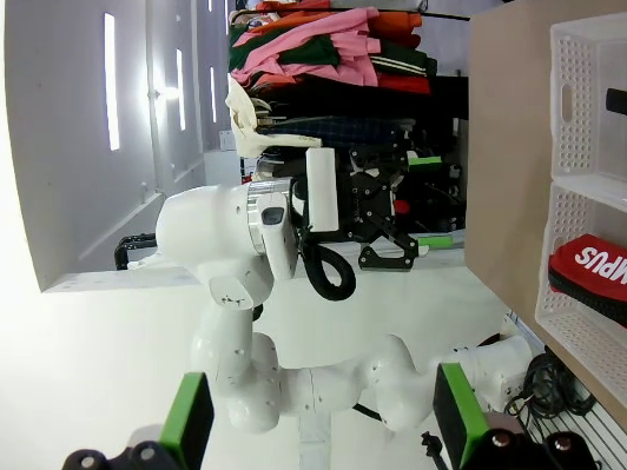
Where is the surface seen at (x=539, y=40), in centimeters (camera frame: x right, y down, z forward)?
(37.3, -32.7, 59.1)

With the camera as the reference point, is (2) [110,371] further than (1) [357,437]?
No

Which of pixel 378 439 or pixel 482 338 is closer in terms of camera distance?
pixel 378 439

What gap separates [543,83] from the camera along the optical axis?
1.978 feet

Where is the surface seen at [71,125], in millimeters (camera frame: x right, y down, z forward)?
(-1381, -639, 2121)

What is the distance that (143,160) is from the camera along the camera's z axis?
11.304ft

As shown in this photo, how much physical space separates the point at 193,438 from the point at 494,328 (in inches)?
90.90

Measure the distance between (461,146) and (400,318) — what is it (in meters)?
1.400

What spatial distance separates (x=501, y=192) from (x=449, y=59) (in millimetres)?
2153

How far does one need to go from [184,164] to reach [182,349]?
3.346 metres

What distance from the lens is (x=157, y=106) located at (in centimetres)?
374.5

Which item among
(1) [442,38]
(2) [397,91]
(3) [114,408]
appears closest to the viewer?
(2) [397,91]

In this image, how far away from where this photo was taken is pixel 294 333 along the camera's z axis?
6.417 feet

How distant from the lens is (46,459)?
197.9 cm

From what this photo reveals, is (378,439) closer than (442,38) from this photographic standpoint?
Yes

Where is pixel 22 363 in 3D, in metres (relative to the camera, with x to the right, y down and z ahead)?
(-1.513, 0.649, 1.787)

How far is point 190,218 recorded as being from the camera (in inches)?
18.64

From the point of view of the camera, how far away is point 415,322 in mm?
2066

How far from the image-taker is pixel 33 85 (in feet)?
5.466

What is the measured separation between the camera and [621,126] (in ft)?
1.434

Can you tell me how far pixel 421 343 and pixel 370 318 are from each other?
34.5cm

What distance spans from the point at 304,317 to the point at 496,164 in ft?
4.320

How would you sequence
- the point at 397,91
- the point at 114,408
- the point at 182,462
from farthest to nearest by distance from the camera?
the point at 114,408 → the point at 397,91 → the point at 182,462
